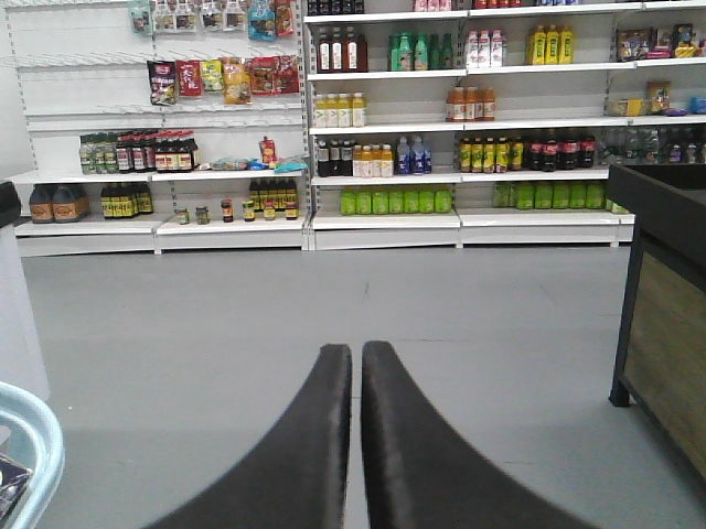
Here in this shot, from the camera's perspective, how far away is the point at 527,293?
2.604 m

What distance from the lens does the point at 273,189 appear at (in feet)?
11.401

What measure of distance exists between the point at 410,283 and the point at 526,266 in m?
0.676

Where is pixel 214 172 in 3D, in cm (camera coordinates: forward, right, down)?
(331.0, -80.8, -45.1)

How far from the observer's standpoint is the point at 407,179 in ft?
10.598

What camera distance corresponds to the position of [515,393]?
181.5 centimetres

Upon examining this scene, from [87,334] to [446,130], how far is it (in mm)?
2137

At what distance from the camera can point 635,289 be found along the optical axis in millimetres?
1577

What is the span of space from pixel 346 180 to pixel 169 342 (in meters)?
1.460

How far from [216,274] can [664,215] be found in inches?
89.13

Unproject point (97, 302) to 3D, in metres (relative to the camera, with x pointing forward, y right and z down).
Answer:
(2.693, -1.223, 0.272)

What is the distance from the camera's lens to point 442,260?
3089 millimetres

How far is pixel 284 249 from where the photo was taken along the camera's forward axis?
3342 mm

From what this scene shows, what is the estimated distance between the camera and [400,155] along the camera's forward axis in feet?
10.690

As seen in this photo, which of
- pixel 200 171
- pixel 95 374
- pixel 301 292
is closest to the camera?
pixel 95 374

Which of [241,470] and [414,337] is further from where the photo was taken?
[414,337]

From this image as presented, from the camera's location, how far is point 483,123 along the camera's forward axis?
3.139m

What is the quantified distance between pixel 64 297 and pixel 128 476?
1577 millimetres

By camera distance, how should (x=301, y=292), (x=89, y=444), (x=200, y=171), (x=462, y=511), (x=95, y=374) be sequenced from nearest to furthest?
(x=462, y=511)
(x=89, y=444)
(x=95, y=374)
(x=301, y=292)
(x=200, y=171)

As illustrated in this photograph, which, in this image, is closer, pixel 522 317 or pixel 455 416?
pixel 455 416

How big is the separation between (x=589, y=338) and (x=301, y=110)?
2.162m

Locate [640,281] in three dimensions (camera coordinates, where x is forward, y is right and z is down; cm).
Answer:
(155.3, 82.5, 9.8)

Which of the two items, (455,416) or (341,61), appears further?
(341,61)
